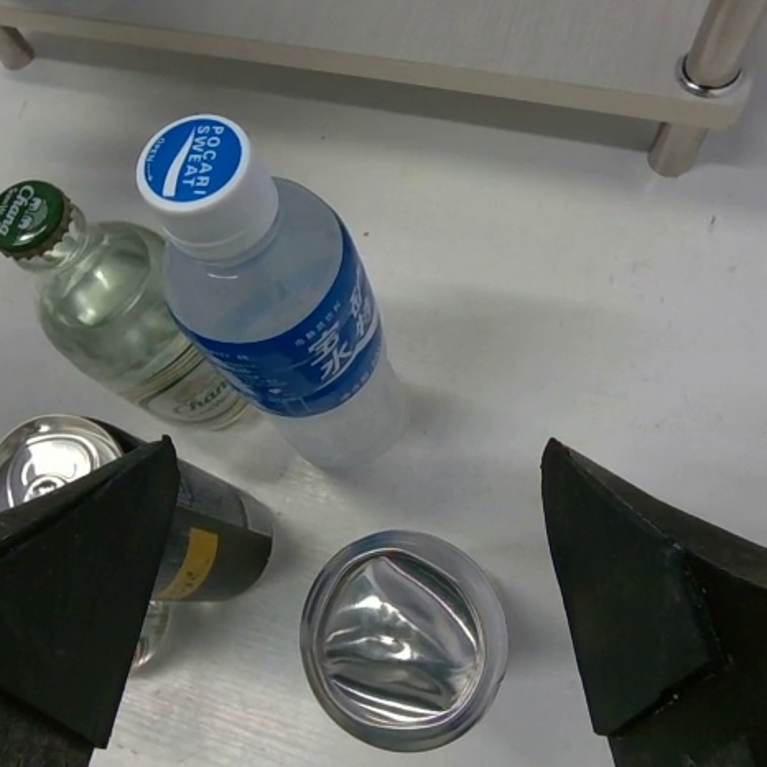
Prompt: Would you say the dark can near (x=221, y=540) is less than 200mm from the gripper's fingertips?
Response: yep

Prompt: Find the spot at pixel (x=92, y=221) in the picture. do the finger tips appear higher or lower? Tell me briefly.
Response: In the picture, the finger tips appear lower than the spot at pixel (x=92, y=221).

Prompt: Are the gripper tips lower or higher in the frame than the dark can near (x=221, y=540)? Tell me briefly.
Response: In the frame, the gripper tips appear higher than the dark can near (x=221, y=540).

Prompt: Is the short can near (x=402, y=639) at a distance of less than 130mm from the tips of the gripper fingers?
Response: yep

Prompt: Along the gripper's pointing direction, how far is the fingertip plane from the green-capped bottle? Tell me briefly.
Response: Estimated 92mm.

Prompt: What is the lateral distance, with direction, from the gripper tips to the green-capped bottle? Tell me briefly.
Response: 94mm left, roughly.

